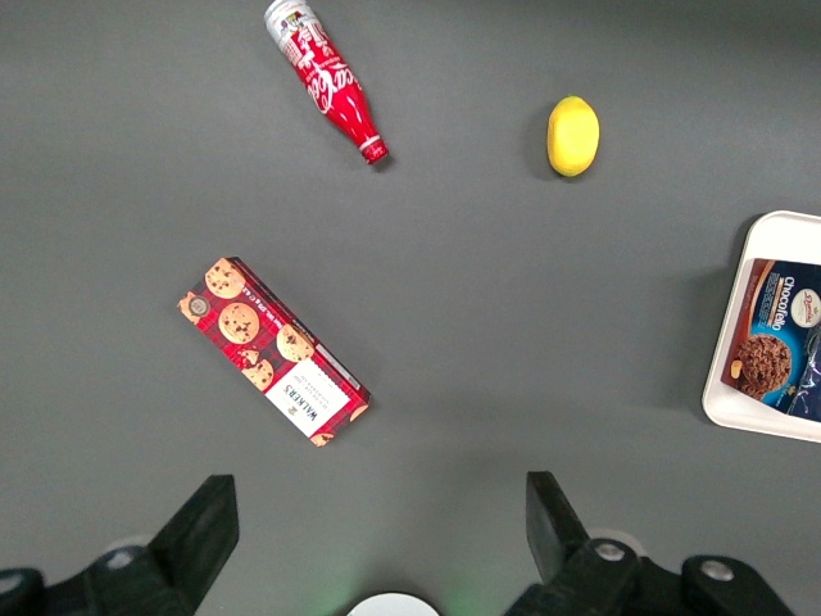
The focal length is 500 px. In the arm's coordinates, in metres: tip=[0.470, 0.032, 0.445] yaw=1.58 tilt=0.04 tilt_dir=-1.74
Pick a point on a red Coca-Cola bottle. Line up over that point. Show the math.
Red Coca-Cola bottle: pixel (323, 80)
Going straight down, the gripper lands at: (415, 302)
Offset right in the picture ≈ -0.086 m
Offset up in the picture ≈ 0.229 m
Picture right, in the arm's axes = (cos(yaw), sin(yaw)) = (cos(1.58), sin(1.58)) = (-0.009, 1.000)
Picture up, in the arm's axes = (-sin(yaw), cos(yaw)) = (-1.000, -0.009)
Move = offset right * picture right + offset up * picture up = -0.086 * (-0.009, 1.000) + 0.229 * (-1.000, -0.009) = (-0.228, -0.088) m
New position = tip + move = (0.470, 0.032) + (-0.228, -0.088) = (0.242, -0.056) m
Length of the move = sqrt((-0.228)^2 + (-0.088)^2) = 0.244 m
Already lined up (within 0.02 m)? 0.244 >= 0.02, so no
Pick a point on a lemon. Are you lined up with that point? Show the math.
Lemon: pixel (574, 135)
Going straight down, the gripper lands at: (415, 302)
Offset right in the picture ≈ 0.164 m
Offset up in the picture ≈ 0.176 m
Picture right, in the arm's axes = (cos(yaw), sin(yaw)) = (cos(1.58), sin(1.58)) = (-0.009, 1.000)
Picture up, in the arm's axes = (-sin(yaw), cos(yaw)) = (-1.000, -0.009)
Move = offset right * picture right + offset up * picture up = 0.164 * (-0.009, 1.000) + 0.176 * (-1.000, -0.009) = (-0.177, 0.162) m
New position = tip + move = (0.470, 0.032) + (-0.177, 0.162) = (0.293, 0.194) m
Length of the move = sqrt((-0.177)^2 + 0.162^2) = 0.240 m
Lined up (within 0.02 m)? 0.240 >= 0.02, so no
